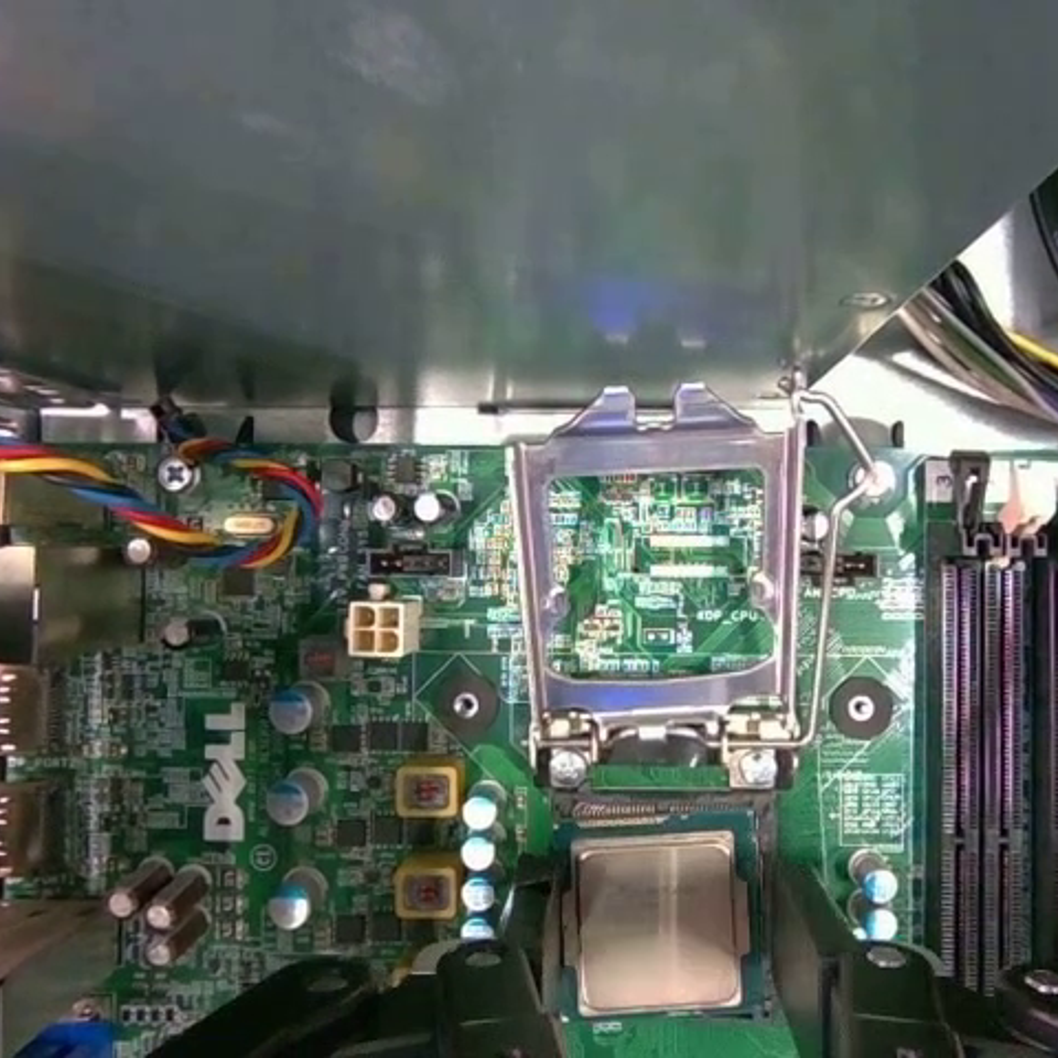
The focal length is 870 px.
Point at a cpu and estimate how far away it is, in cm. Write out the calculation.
Position in the image: (657, 922)
Edges: (650, 835), (662, 1007)
Span in pixels = sqrt((662 - 650)**2 + (1007 - 835)**2) = 172 px
True span ~ 3.1 cm
Depth = focal length * true span / span in pixels = 870 * 3.1 / 172 = 15.7 cm
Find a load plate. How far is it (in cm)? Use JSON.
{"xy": [657, 583], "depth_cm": 16.7}
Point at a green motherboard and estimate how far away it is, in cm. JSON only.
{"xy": [252, 730], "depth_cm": 16.6}
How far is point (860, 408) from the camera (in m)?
0.176
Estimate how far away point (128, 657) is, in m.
0.167
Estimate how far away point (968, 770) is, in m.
0.163
